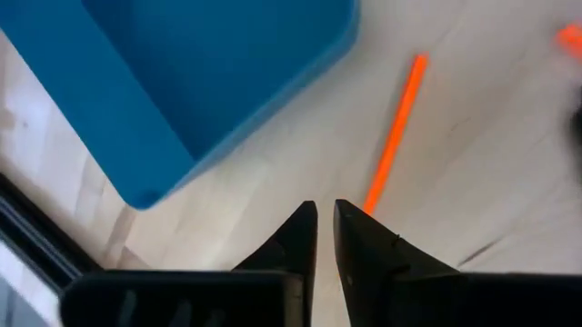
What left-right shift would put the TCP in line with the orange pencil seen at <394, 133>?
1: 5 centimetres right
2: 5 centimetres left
1
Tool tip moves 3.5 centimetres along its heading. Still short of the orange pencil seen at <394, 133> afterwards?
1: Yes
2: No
1
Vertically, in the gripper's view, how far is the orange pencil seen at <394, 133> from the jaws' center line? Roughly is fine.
1 centimetre up
